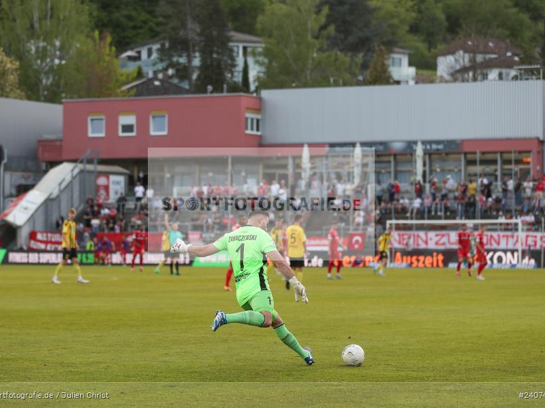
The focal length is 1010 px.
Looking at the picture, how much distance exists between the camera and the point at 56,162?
73.5 meters

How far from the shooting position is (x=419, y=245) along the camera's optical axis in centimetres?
5187

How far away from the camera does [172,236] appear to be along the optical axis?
137ft

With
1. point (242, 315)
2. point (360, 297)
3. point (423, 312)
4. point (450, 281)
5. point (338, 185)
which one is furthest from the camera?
point (338, 185)

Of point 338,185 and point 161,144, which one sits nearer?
point 338,185

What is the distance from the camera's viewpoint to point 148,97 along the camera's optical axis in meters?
72.0

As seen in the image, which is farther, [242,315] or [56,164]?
[56,164]

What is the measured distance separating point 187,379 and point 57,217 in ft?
169

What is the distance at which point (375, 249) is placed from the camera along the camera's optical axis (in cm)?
5331

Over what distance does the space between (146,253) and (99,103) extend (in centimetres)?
2050

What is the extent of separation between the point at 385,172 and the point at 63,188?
2109cm

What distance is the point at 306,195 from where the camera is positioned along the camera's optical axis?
2227 inches

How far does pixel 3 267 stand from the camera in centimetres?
5201

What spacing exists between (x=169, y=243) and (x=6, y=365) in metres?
29.4

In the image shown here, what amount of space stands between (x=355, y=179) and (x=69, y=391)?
50.0 m

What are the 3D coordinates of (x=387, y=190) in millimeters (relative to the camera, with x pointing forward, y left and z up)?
(60139, -6815, 789)

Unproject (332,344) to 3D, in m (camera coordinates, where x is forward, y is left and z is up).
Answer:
(16.70, -0.99, -2.32)

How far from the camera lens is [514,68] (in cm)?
7000

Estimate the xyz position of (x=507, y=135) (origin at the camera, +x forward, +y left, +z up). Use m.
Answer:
(64.79, -14.99, 4.37)

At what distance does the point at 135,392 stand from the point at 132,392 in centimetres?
4

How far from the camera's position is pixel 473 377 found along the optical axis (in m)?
13.0

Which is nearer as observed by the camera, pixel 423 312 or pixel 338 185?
pixel 423 312

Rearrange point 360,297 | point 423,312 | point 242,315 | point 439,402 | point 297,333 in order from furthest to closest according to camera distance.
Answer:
point 360,297, point 423,312, point 297,333, point 242,315, point 439,402
